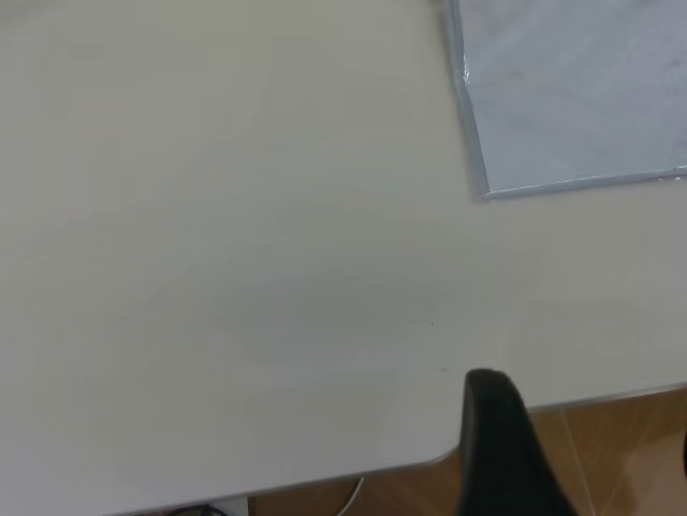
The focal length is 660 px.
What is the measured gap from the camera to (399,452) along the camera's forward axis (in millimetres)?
459

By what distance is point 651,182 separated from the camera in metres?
0.549

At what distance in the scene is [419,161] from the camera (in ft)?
1.832

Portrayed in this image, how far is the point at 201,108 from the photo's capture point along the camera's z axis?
0.583 meters

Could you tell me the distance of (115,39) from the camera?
0.615 meters

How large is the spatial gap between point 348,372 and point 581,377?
0.555 ft

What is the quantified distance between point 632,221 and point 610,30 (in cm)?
19.6

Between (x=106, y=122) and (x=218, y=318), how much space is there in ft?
0.699

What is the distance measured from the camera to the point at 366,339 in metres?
0.494

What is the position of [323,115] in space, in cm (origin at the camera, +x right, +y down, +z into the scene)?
(-2.4, -13.2, 57.8)

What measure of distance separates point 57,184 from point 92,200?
35 mm

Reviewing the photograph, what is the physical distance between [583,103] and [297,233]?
10.85 inches

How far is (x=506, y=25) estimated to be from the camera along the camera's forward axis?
2.011ft

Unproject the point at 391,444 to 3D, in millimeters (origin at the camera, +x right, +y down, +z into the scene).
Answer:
(28, 125, 461)

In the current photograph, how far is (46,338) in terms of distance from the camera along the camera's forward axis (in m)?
0.495

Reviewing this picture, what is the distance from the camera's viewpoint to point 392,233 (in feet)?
1.741

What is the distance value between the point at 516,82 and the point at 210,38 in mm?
283

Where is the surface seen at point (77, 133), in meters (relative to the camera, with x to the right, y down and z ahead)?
(-0.235, -0.114, 0.571)
